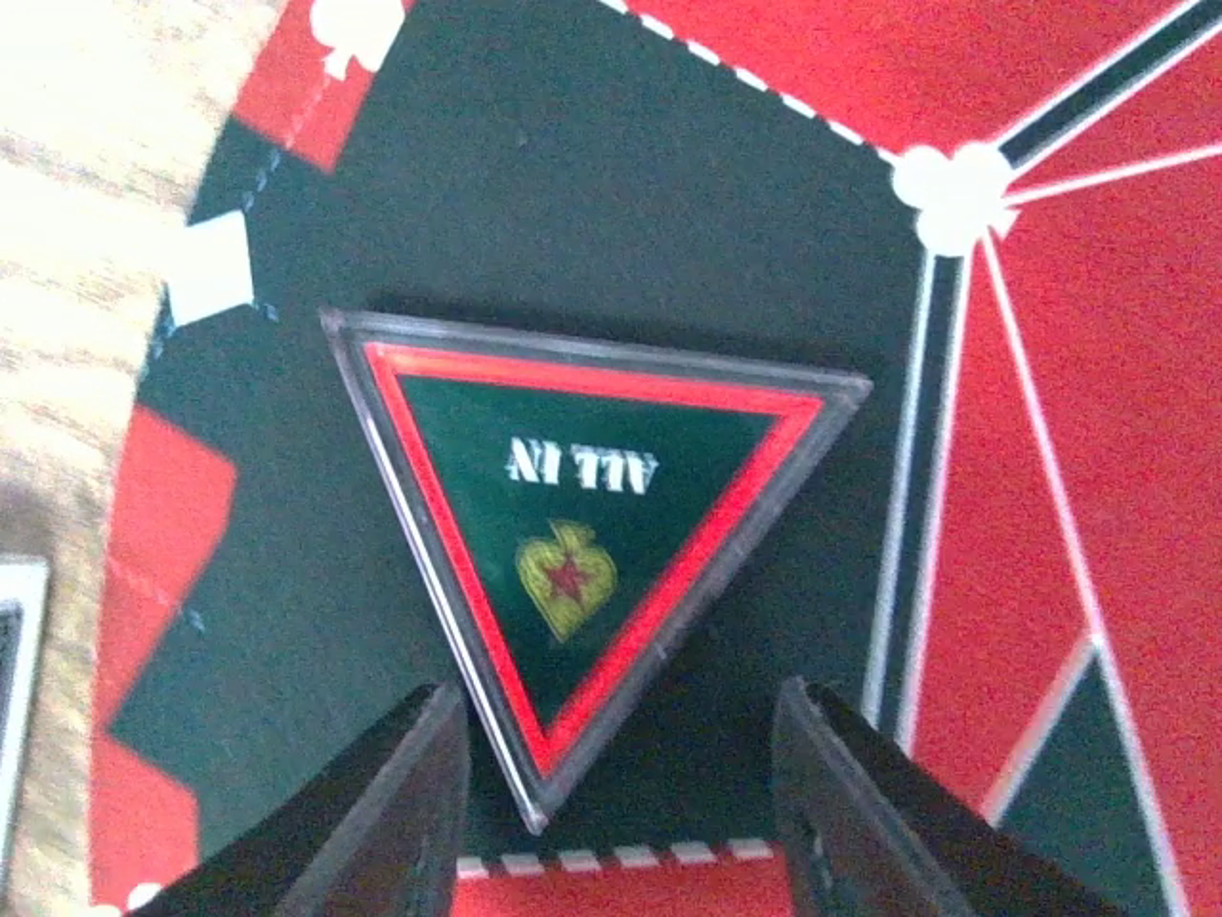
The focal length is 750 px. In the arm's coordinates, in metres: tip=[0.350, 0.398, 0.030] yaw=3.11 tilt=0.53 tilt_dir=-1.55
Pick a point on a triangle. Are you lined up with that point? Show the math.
Triangle: pixel (583, 488)
Spot straight below the gripper: (620, 722)
Error right in the picture ≈ -0.005 m
Error up in the picture ≈ 0.031 m
Picture right, in the arm's axes = (cos(yaw), sin(yaw)) = (cos(3.11), sin(3.11)) = (-1.000, 0.032)
Picture up, in the arm's axes = (-sin(yaw), cos(yaw)) = (-0.032, -1.000)
Move = error right × picture right + error up × picture up = -0.005 × (-1.000, 0.032) + 0.031 × (-0.032, -1.000) = (0.004, -0.031) m
Target = tip + move = (0.350, 0.398) + (0.004, -0.031) = (0.354, 0.367) m
Distance to move = √(0.004² + (-0.031)²) = 0.031 m
Lined up (within 0.02 m)? 0.031 ≥ 0.02, so no
